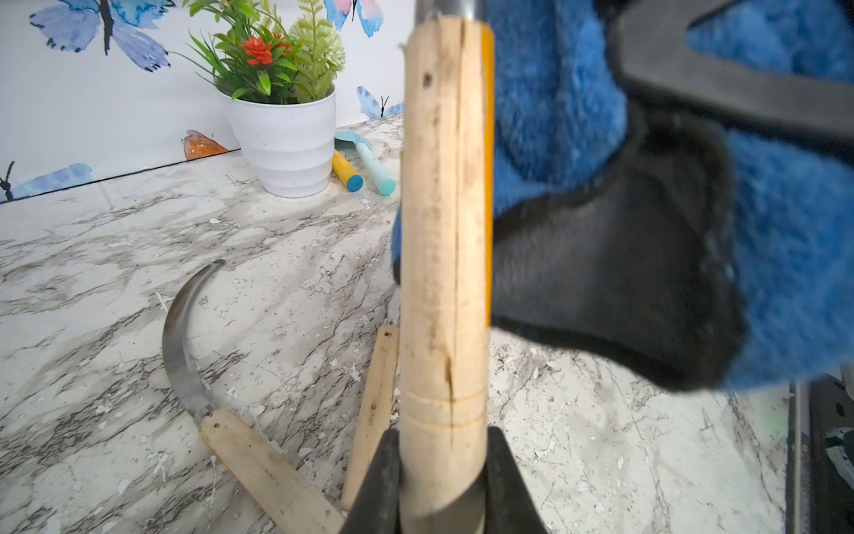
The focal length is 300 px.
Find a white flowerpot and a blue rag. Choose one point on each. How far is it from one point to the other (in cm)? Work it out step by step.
White flowerpot: at (286, 136), depth ≈ 32.9 cm
Blue rag: at (558, 95), depth ≈ 6.8 cm
Gap across the image ≈ 21.4 cm
Depth gap = 32.9 - 6.8 = 26.1 cm
Total distance = sqrt(gap across the image^2 + depth gap^2) = sqrt(21.4^2 + 26.1^2) = 33.8 cm
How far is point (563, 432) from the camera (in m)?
0.245
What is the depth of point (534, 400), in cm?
26.0
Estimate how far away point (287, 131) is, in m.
0.325
